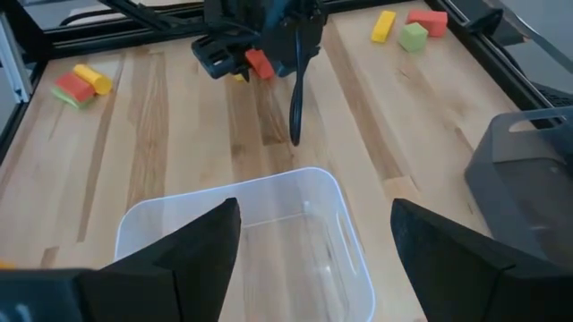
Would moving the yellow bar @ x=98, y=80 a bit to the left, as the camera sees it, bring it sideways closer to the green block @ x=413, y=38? no
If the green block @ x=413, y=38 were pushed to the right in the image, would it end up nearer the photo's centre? no
